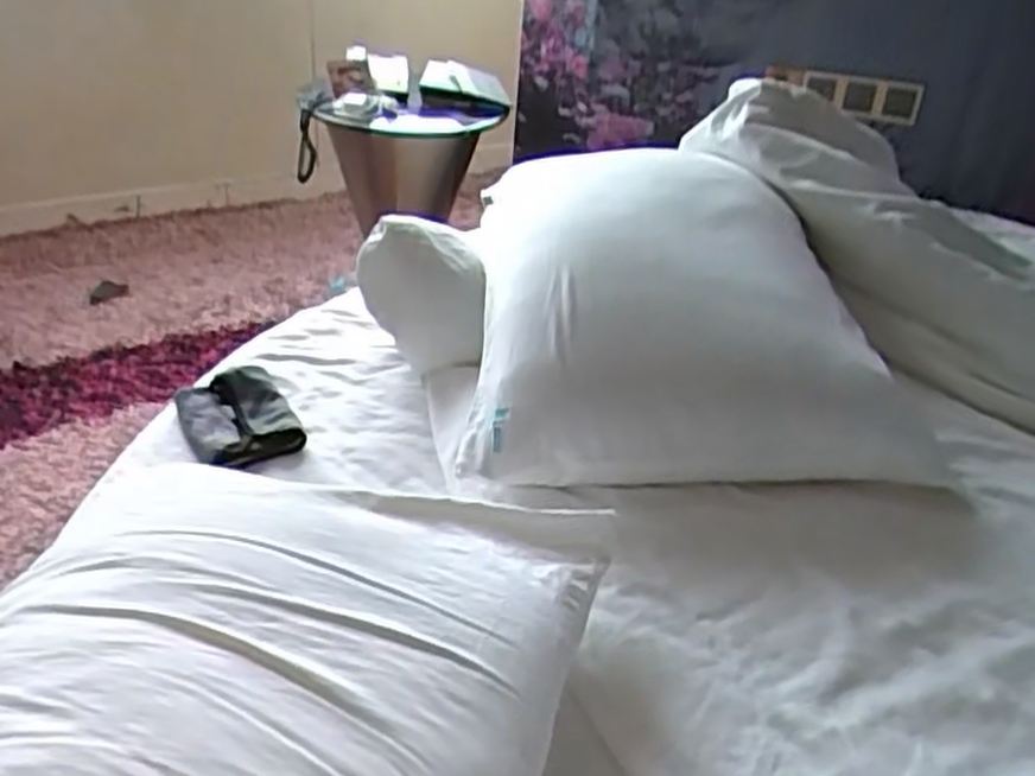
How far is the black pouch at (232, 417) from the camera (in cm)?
100.0
